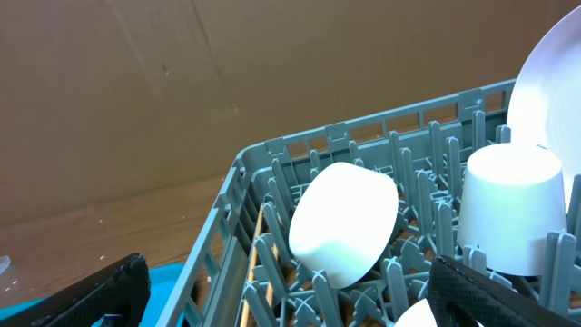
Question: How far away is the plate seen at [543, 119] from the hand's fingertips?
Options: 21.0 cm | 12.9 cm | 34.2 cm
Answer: 34.2 cm

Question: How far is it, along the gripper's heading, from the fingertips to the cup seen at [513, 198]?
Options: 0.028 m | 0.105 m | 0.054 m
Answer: 0.105 m

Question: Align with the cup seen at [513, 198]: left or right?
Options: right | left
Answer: right

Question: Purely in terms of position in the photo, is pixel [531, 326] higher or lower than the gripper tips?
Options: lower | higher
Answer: lower

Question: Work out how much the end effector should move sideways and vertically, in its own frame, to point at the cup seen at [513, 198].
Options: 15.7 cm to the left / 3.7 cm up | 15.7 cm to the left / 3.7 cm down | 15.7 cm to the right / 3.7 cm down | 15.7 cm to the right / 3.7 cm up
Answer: 15.7 cm to the right / 3.7 cm down

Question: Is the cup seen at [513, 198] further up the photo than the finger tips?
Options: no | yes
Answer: yes

